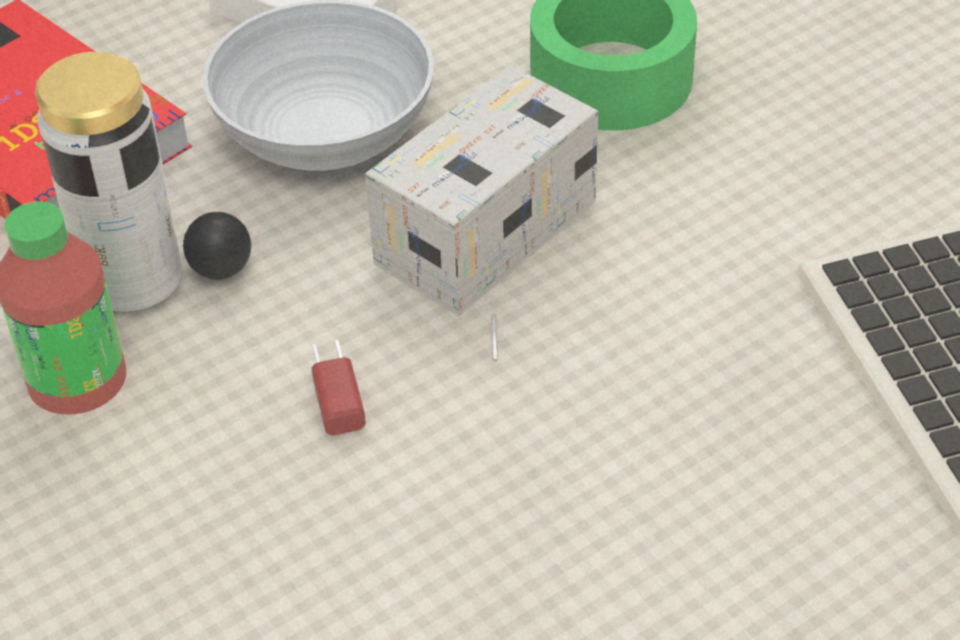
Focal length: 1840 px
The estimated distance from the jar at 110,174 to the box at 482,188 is 20.3 centimetres.
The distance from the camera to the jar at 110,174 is 98.2 centimetres.
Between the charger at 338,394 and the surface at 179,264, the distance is 14.4 centimetres.
